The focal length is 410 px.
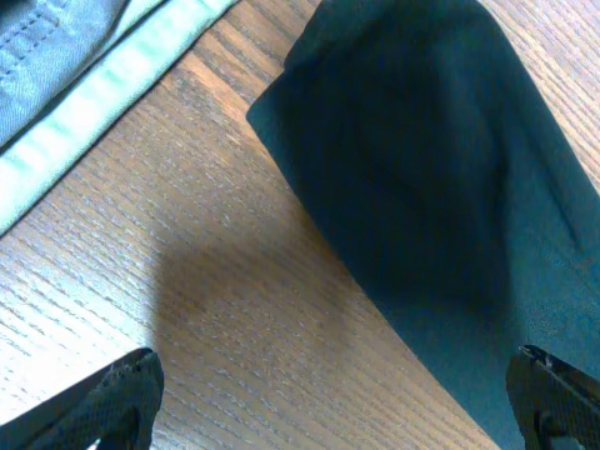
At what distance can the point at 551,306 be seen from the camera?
0.18 metres

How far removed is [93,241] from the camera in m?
0.14

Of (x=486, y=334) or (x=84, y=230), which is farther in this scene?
(x=486, y=334)

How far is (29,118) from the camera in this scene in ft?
0.44

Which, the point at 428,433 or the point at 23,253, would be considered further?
the point at 428,433

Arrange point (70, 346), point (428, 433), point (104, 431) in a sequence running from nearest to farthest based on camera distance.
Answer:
point (104, 431)
point (70, 346)
point (428, 433)

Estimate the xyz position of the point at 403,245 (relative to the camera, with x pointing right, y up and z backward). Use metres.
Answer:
(0.043, -0.009, -0.167)

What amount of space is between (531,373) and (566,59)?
19.5cm

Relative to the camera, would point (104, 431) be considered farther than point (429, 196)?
No

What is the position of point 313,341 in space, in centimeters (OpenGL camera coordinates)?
(0.5, -4.5, -15.7)

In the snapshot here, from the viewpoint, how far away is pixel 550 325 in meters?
0.18

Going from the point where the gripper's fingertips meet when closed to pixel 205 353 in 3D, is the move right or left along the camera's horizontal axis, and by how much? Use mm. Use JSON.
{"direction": "left", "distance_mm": 41}

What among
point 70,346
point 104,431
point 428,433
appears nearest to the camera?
point 104,431

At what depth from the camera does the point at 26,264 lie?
0.458ft

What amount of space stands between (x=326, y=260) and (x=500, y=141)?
4.01 inches

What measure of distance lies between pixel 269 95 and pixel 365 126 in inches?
1.62

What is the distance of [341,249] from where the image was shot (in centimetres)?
16.3

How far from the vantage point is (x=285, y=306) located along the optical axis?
156mm

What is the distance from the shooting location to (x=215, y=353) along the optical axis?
0.491 ft

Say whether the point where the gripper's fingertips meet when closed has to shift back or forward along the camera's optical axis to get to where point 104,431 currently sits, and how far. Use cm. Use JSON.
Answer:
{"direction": "back", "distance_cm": 1.7}

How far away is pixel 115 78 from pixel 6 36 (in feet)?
0.10

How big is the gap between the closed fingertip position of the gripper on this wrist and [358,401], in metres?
0.07

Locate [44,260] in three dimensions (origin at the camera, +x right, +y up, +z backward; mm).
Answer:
(-84, -12, -141)

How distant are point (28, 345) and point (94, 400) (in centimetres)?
8.3

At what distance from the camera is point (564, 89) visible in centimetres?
20.1

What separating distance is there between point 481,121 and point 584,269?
89mm

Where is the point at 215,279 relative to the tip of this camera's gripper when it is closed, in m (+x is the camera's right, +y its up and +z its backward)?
(-0.038, 0.014, -0.057)
